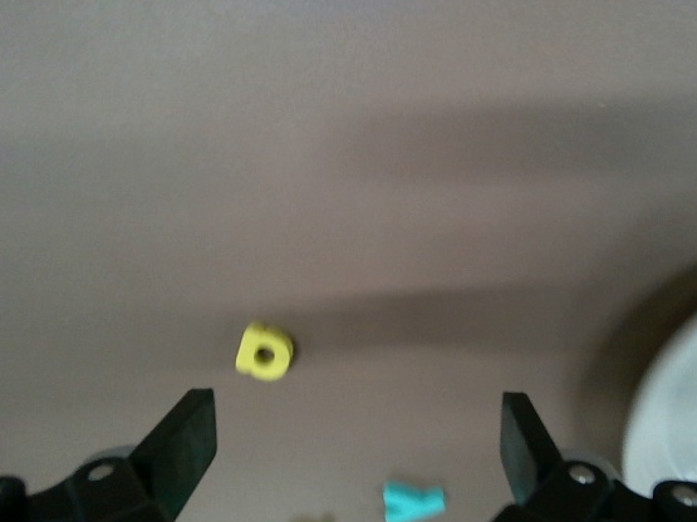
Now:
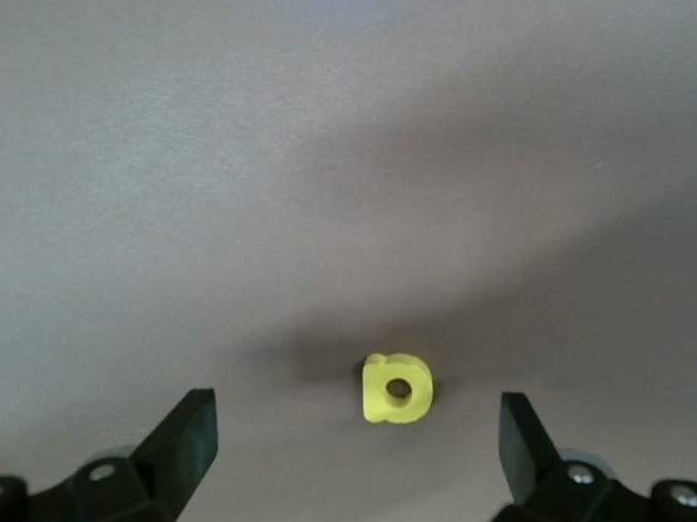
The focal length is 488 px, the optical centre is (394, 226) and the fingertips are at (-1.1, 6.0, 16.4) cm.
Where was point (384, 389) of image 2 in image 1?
[255, 354]
